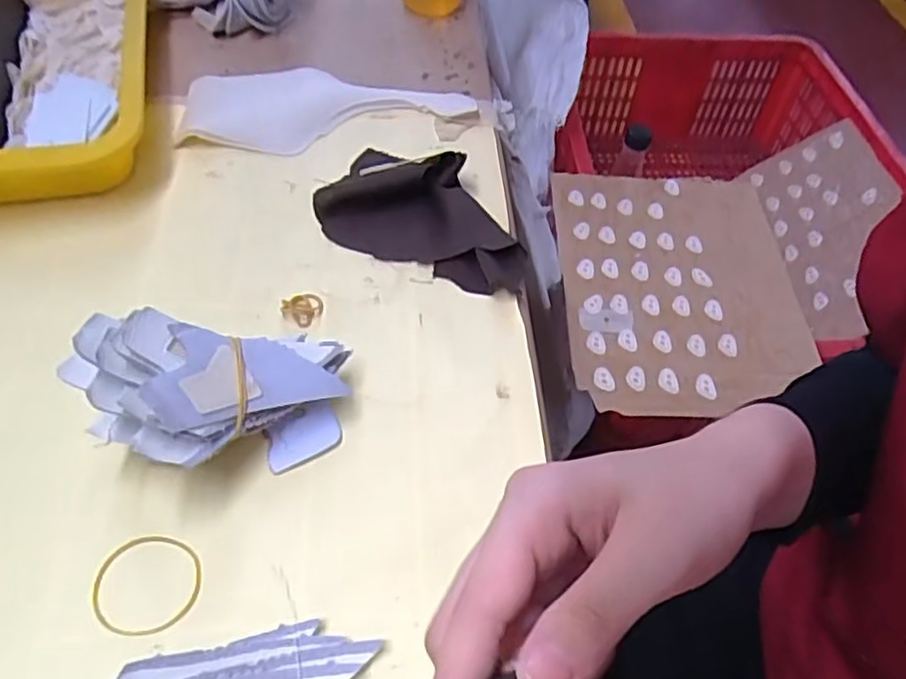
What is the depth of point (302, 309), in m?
0.36
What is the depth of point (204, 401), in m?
0.26
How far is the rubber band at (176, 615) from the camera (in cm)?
27.1
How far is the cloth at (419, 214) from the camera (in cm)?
40.5
